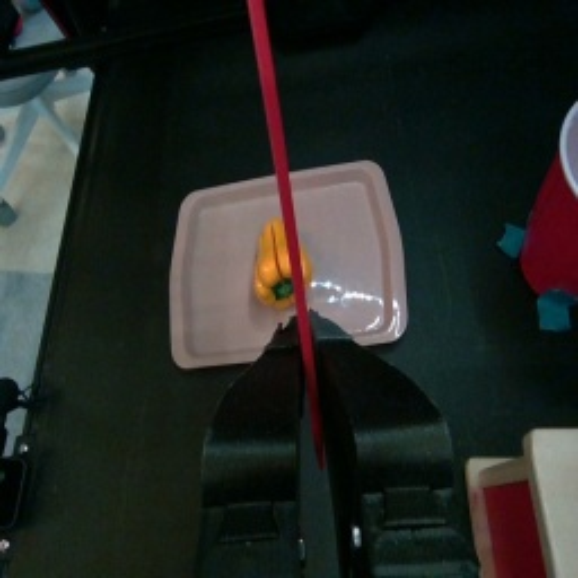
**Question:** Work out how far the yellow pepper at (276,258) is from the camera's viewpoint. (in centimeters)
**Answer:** 30.9 cm

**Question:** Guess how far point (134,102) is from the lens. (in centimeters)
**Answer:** 46.8 cm

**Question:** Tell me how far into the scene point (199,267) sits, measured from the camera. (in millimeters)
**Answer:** 366 mm

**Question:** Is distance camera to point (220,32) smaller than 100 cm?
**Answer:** yes

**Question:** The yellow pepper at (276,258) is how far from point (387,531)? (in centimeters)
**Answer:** 25.1 cm

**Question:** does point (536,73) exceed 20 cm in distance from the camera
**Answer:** yes

